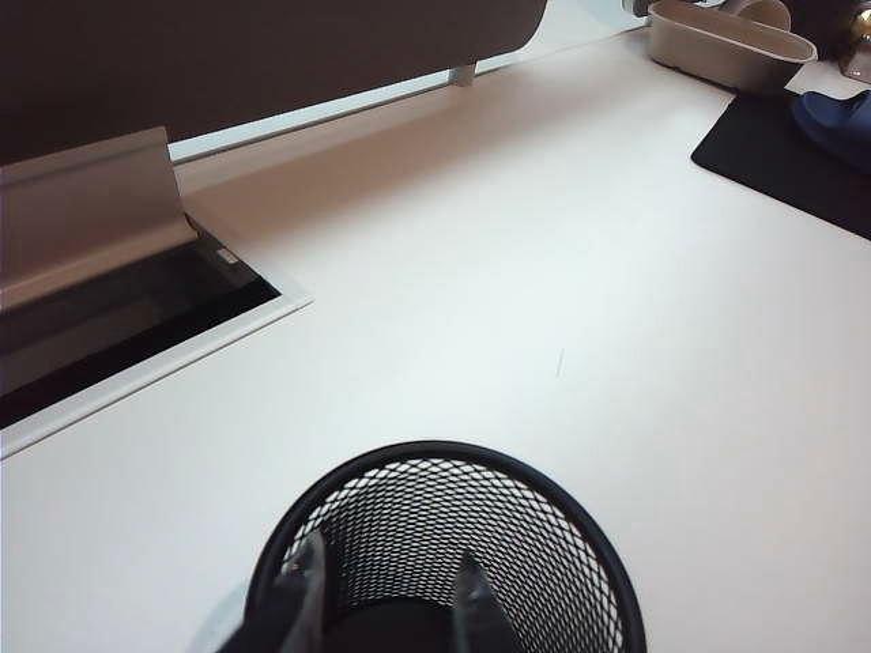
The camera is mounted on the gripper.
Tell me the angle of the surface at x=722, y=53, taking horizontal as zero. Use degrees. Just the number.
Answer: 72
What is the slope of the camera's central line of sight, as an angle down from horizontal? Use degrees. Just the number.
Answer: 43
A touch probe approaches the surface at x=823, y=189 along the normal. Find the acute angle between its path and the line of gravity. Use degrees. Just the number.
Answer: 1
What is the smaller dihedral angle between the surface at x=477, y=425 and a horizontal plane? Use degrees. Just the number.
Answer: 0
